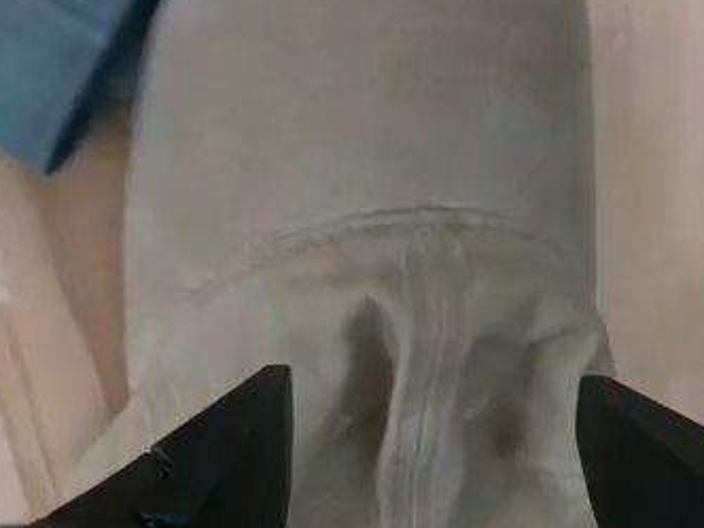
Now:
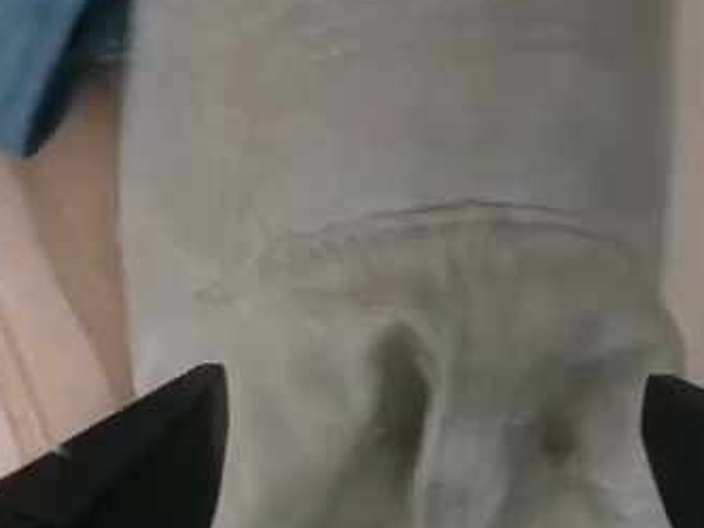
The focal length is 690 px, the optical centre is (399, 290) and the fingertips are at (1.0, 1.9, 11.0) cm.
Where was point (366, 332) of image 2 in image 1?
[338, 320]
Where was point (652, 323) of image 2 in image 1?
[580, 313]
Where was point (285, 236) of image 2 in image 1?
[271, 235]
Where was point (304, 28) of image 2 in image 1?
[295, 65]
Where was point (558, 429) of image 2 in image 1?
[508, 421]
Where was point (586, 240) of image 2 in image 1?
[525, 242]
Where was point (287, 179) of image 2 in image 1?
[276, 188]
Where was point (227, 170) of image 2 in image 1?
[225, 184]
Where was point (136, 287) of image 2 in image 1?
[135, 290]
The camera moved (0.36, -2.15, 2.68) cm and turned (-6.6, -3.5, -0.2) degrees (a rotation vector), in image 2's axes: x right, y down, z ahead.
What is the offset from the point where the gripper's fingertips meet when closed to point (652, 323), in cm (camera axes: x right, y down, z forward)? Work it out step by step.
In image 1: (580, 313)
Lens distortion: small
Without the rotation = (580, 313) rotated by (6.6, 3.5, 0.2) degrees = (627, 234)
Disparity in y = 234 - 323 = -89 px
Pixels from centre = 234 - 290 = -56 px
Depth = (focal length * move down - pixels from centre * move ahead) / disparity = (690 * (-2.15) - (-56) * 2.68) / (-89) = (-1483.5 - (-150.08)) / (-89) = -1333.42 / (-89) = 15.0 cm
Right of the camera = (x - centre x) * depth / focal length = (652 - 399) * 15.0 / 690 = 5.5 cm
Down from the camera = (y - centre y) * depth / focal length = (323 - 290) * 15.0 / 690 = 0.7 cm
Offset = (right, down, depth) - fingertips = (5.5, 0.7, 15.0) - (1.0, 1.9, 11.0) = (4.5, -1.2, 4.0) cm
Would closing now pinch that exact spot? no
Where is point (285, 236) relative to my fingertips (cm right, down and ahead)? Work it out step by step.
In image 1: (271, 235)
Lens distortion: small
Without the rotation = (271, 235) rotated by (6.6, 3.5, 0.2) degrees = (313, 154)
Disparity in y = 154 - 236 = -82 px
Pixels from centre = 154 - 290 = -136 px
Depth = (focal length * move down - pixels from centre * move ahead) / disparity = (690 * (-2.15) - (-136) * 2.68) / (-82) = (-1483.5 - (-364.48)) / (-82) = -1119.02 / (-82) = 13.6 cm
Right of the camera = (x - centre x) * depth / focal length = (285 - 399) * 13.6 / 690 = -2.2 cm
Down from the camera = (y - centre y) * depth / focal length = (236 - 290) * 13.6 / 690 = -1.1 cm
Offset = (right, down, depth) - fingertips = (-2.2, -1.1, 13.6) - (1.0, 1.9, 11.0) = (-3.2, -3.0, 2.6) cm
Would closing now pinch that exact spot? no
